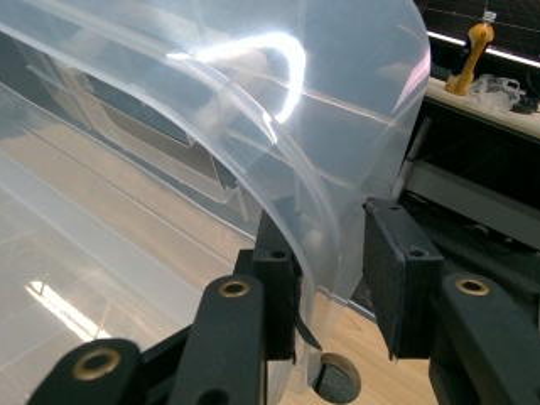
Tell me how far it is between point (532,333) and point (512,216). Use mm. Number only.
1590

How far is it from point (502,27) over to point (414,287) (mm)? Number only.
1453

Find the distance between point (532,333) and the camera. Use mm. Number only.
56

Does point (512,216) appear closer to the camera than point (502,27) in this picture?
no

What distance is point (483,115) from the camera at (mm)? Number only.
893

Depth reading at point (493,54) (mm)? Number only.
1195

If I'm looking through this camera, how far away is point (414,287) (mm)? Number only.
74

